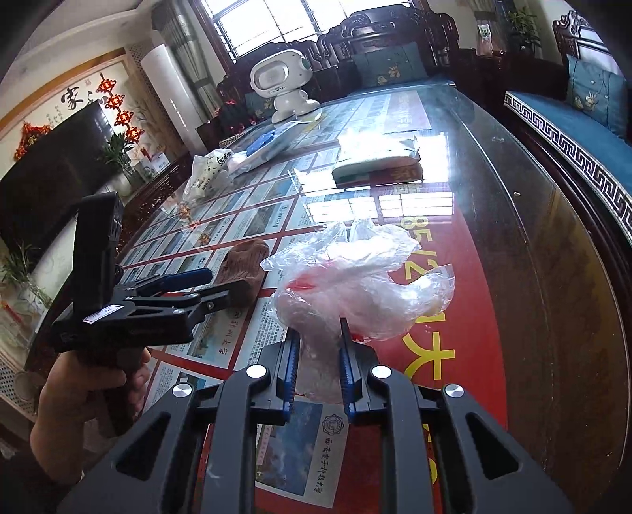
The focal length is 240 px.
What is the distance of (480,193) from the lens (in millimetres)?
207

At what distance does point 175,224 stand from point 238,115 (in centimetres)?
173.8

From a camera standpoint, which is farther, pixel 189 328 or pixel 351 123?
pixel 351 123

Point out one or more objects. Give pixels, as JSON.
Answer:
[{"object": "crumpled clear plastic bag", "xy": [355, 285]}]

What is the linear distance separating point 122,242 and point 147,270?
1370 millimetres

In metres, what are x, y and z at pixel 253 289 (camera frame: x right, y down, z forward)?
(-0.053, 0.021, 0.206)

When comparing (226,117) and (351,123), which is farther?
(226,117)

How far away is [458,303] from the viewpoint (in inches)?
5.73

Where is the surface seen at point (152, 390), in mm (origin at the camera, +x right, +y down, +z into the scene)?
(-167, 129, 183)

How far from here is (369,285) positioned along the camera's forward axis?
117 millimetres

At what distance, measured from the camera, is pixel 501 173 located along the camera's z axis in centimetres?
21.5

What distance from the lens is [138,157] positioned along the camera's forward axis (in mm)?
1779

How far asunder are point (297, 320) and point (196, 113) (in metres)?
2.669

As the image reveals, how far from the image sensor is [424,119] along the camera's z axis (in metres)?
0.402

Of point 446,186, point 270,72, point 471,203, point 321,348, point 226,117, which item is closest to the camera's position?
point 321,348

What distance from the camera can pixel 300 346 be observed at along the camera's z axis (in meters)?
0.110

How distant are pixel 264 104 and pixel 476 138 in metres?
2.028

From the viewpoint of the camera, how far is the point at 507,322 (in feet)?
0.392
